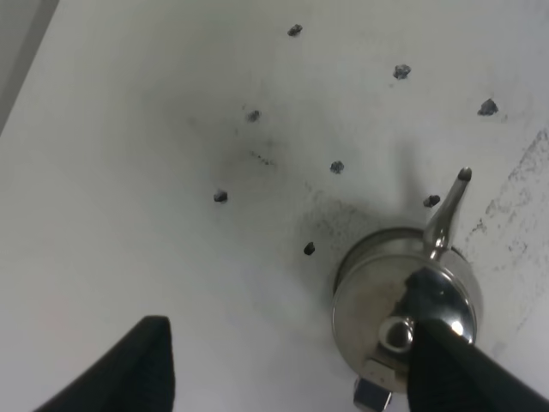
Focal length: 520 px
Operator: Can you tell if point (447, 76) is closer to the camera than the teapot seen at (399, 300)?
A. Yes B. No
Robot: B
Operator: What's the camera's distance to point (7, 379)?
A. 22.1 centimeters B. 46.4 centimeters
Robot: B
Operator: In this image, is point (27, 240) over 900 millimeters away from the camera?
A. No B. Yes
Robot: A
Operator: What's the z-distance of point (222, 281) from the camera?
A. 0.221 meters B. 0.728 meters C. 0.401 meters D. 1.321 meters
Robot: C
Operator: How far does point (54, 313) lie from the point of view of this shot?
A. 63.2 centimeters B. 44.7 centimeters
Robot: B
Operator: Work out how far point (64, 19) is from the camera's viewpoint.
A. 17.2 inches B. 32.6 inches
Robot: A
